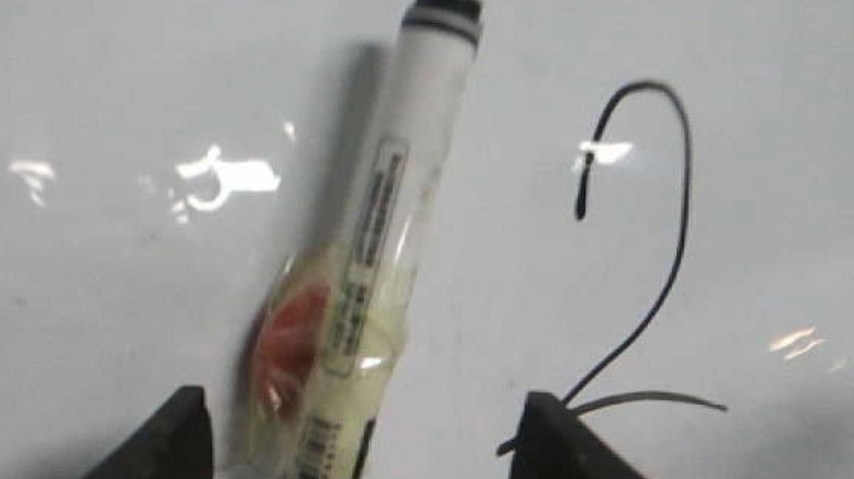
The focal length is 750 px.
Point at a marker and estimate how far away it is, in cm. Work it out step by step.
Position in the image: (404, 153)
Edge pixels: (330, 297), (404, 315)
Span in pixels = √((404 - 330)² + (315 - 297)²) = 76 px
Physical span ≈ 1.5 cm
Depth = focal length · physical span / span in pixels = 750 · 1.5 / 76 = 14.8 cm
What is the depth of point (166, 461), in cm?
8.7
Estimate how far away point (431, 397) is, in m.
0.182
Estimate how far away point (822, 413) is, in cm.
26.8
